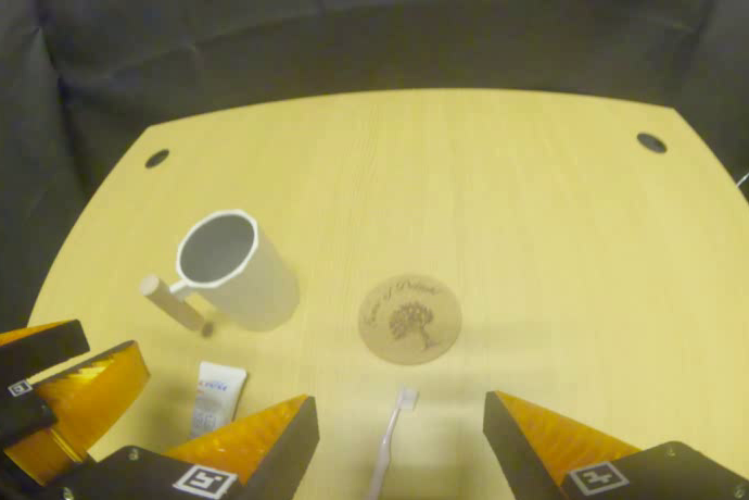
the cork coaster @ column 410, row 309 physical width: 85 millimetres
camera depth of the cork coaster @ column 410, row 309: 302 millimetres
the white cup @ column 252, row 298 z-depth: 261 millimetres
